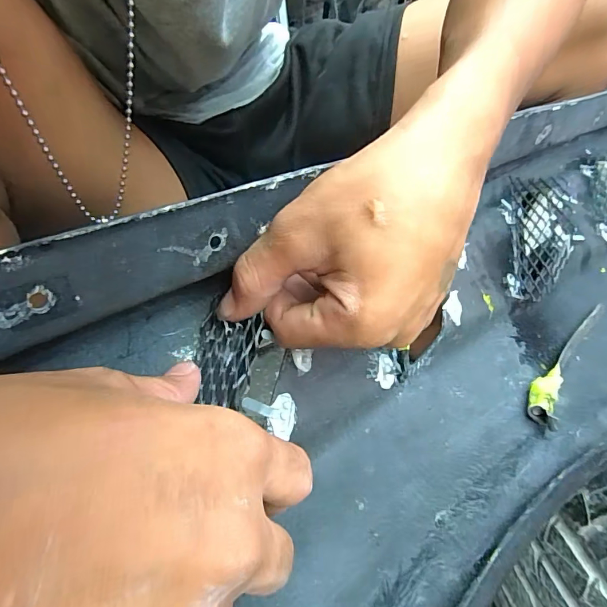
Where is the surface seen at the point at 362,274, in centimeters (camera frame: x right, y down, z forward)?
(2.3, -1.1, 16.1)

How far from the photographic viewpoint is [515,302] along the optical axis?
312 mm

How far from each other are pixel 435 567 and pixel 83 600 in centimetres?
16.2

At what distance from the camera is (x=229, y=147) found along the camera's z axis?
396 millimetres

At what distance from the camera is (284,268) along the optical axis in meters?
0.18

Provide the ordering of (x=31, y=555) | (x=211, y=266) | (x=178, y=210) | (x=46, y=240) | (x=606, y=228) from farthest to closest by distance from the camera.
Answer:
(x=606, y=228)
(x=211, y=266)
(x=178, y=210)
(x=46, y=240)
(x=31, y=555)

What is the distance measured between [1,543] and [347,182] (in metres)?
0.15

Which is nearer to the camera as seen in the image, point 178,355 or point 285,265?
point 285,265

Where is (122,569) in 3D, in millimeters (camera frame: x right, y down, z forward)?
(-39, 57, 85)

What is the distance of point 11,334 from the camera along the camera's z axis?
146mm

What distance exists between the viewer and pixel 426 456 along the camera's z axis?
0.23 m

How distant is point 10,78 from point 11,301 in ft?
0.25

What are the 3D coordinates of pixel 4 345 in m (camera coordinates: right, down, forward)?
(-0.109, 0.015, 0.146)

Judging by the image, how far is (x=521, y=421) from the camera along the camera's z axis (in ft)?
0.84

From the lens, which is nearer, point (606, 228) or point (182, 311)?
point (182, 311)

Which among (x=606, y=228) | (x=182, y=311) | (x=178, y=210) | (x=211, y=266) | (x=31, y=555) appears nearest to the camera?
(x=31, y=555)

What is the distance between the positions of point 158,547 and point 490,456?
0.21 m

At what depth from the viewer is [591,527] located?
260mm

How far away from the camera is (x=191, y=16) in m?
0.20

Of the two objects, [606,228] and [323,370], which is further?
[606,228]

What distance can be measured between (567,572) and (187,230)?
12.92 inches

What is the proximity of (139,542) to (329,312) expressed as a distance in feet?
0.35

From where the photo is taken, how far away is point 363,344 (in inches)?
6.57
